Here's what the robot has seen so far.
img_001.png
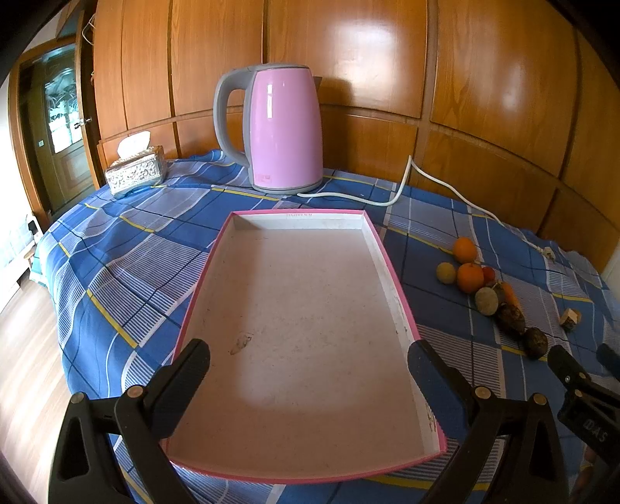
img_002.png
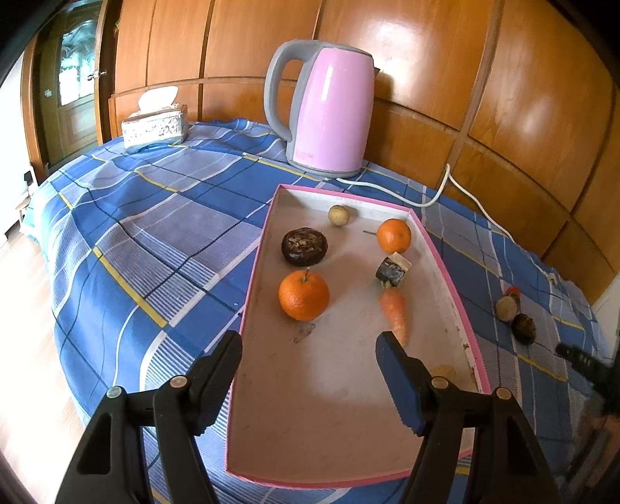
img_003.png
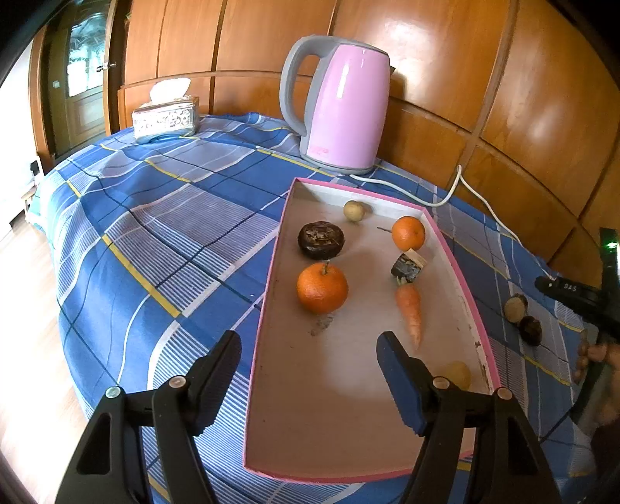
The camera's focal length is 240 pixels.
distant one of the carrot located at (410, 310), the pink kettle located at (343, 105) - The pink kettle.
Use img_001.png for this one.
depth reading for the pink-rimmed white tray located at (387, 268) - 9 inches.
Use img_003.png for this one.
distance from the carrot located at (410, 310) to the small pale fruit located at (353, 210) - 6 inches.
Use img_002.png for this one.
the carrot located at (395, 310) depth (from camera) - 8 inches.
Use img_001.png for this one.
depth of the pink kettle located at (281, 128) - 13 inches.
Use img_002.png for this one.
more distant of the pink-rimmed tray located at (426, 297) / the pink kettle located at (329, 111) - The pink kettle.
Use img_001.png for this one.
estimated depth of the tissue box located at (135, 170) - 19 inches.
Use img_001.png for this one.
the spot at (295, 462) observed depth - 5 inches.
